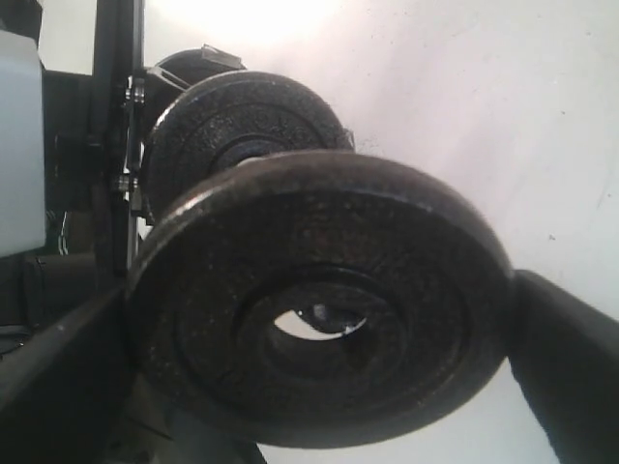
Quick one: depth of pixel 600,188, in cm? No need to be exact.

About 17 cm.

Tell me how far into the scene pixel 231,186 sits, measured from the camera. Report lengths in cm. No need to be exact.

About 9 cm.

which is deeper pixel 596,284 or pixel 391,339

Pixel 596,284.

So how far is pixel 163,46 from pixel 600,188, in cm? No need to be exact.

About 39 cm.

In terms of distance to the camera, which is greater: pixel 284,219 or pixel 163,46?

Pixel 163,46.

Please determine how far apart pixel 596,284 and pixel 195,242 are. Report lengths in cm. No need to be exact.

About 15 cm.

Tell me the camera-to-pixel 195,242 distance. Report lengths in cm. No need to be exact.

About 9 cm.

